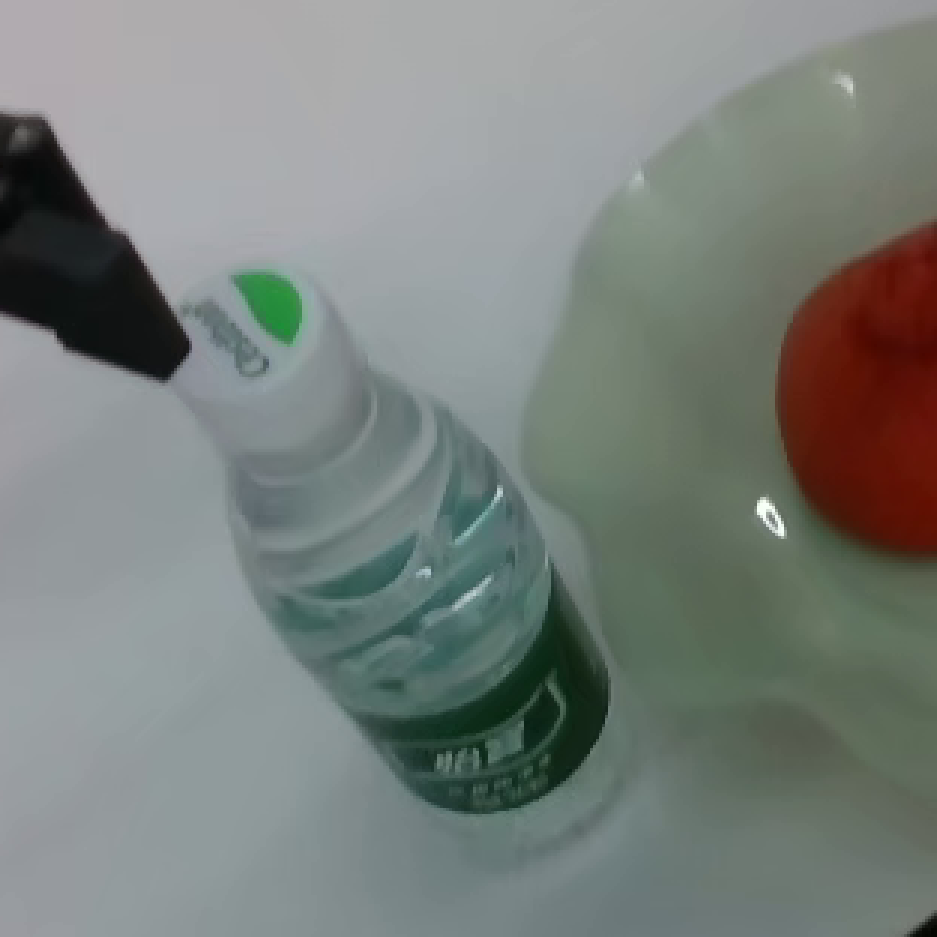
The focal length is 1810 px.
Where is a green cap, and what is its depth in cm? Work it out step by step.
Pixel: (264, 321)
Endpoints: (270, 267), (270, 456)
Size in pixels = 456 - 267 = 189 px
Real size ~ 3.4 cm
Depth = focal length * real size / size in pixels = 1810 * 3.4 / 189 = 32.6 cm
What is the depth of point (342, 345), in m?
0.33
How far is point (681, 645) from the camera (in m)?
0.44
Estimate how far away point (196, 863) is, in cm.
48.4
